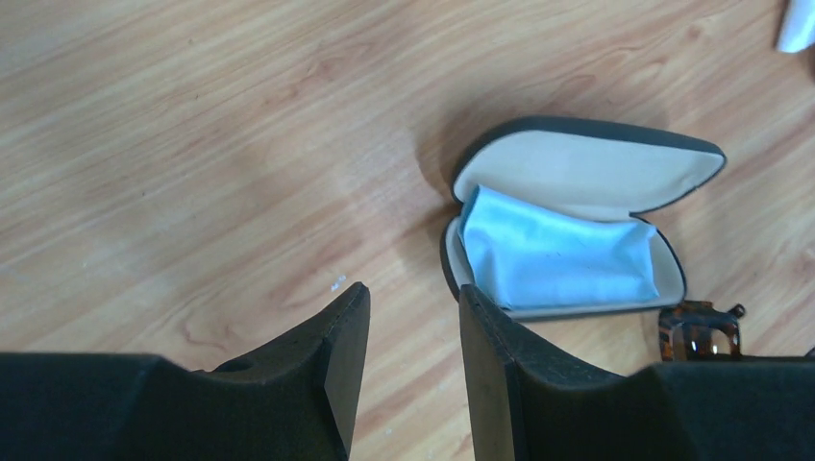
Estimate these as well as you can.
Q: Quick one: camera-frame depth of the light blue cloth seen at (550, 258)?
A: 22 centimetres
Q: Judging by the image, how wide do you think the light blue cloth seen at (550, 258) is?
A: 5 centimetres
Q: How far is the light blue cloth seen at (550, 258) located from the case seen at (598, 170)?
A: 5 centimetres
